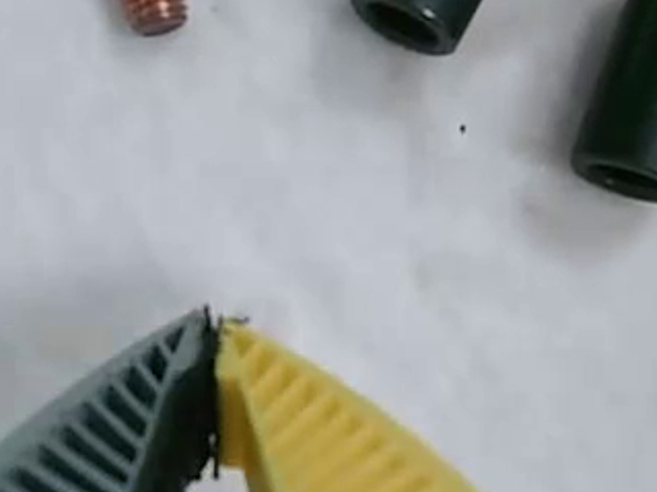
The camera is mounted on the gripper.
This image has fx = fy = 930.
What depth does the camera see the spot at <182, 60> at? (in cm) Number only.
14.7
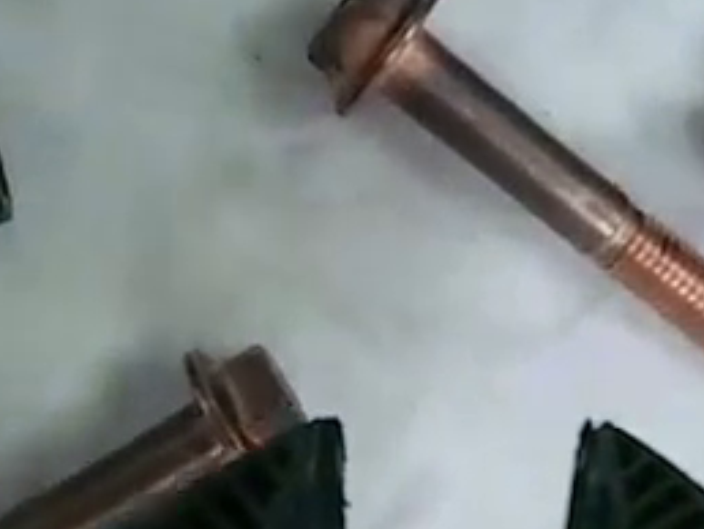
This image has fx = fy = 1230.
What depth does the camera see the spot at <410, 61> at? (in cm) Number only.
14.9
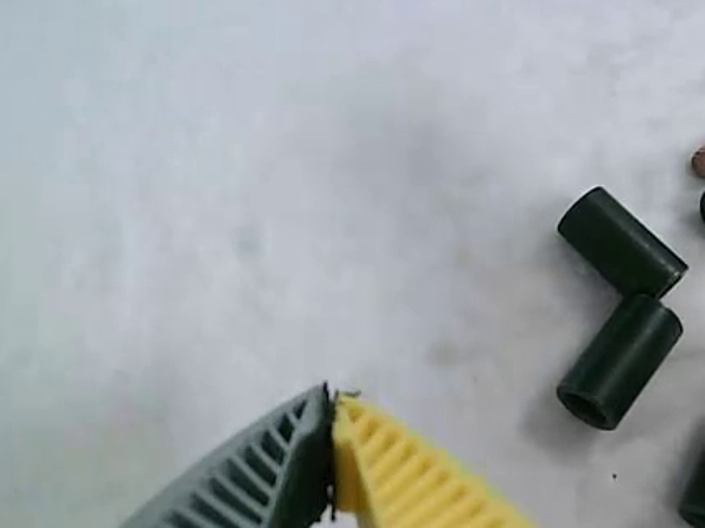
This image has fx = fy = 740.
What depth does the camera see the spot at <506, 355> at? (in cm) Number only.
20.2
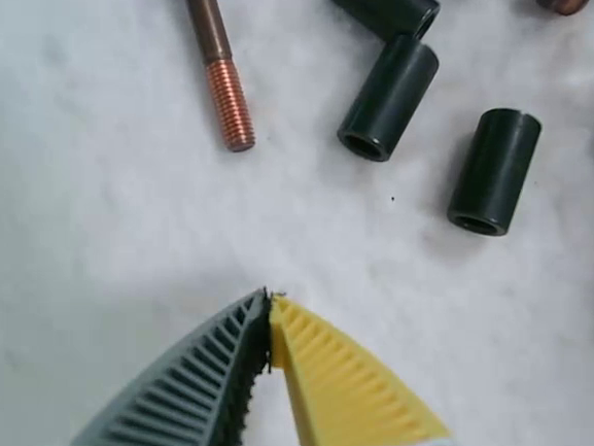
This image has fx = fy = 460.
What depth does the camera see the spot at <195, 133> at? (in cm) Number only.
15.3
